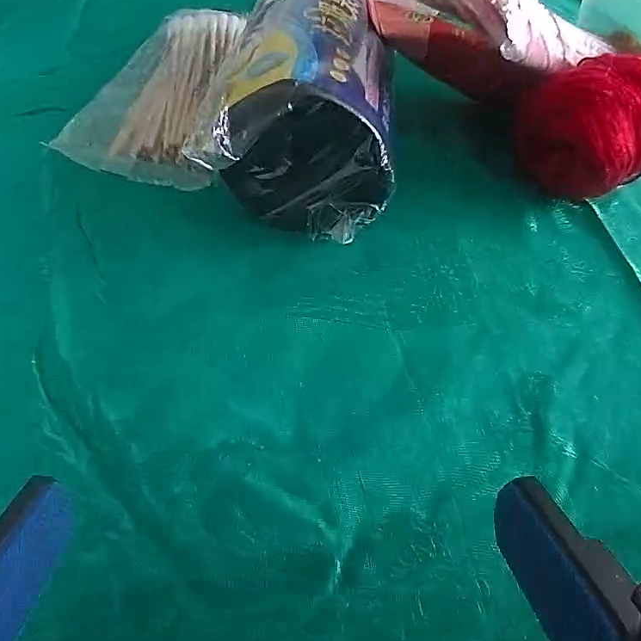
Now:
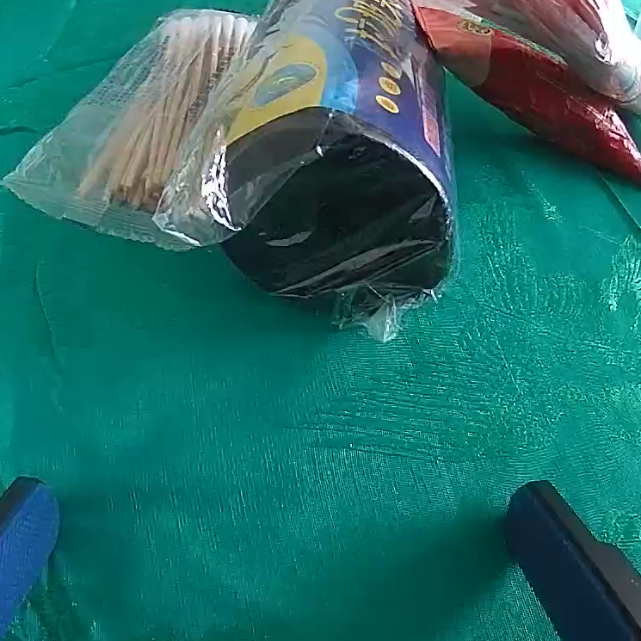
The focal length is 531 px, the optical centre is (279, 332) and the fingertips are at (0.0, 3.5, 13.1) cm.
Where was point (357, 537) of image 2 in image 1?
[327, 377]
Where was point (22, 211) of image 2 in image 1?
[66, 167]
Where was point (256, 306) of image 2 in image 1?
[251, 227]
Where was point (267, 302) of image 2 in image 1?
[259, 224]
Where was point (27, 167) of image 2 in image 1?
[68, 133]
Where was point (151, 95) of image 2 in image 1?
[164, 78]
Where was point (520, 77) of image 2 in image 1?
[455, 55]
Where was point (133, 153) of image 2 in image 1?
[153, 122]
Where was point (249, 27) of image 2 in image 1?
[240, 23]
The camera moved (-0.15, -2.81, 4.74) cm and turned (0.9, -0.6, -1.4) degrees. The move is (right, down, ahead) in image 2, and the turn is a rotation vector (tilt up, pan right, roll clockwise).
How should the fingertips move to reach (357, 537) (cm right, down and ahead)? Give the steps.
In image 1: (327, 377)
Lens distortion: too large to triangulate
Depth ≈ 10.7 cm
Right of the camera ≈ 1.7 cm
Down from the camera ≈ 4.4 cm
Offset = (right, down, depth) - fingertips = (1.7, 4.4, 10.7) - (0.0, 3.5, 13.1) = (1.7, 0.9, -2.4) cm
If I closed now, would that point be between the fingertips? maybe
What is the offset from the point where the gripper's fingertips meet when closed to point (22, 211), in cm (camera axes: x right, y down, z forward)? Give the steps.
In image 1: (66, 167)
Lens distortion: large, but it mostly cancels out here
With the camera's turn undone = (66, 167) rotated by (-0.9, 0.6, 1.4) degrees = (77, 172)
Parallax in x = 77 - 22 = 55 px
Pixels from centre = 77 - 279 = -202 px
Depth = (focal length · move right - pixels from centre · move ahead) / parallax = (531 · (-0.15) - (-202) · 4.74) / 55 = (-79.65 - (-957.48)) / 55 = 877.83 / 55 = 16.0 cm
Right of the camera ≈ -8.7 cm
Down from the camera ≈ -4.0 cm
Offset = (right, down, depth) - fingertips = (-8.7, -4.0, 16.0) - (0.0, 3.5, 13.1) = (-8.7, -7.5, 2.9) cm
If I closed now, would that point be between the fingertips? no
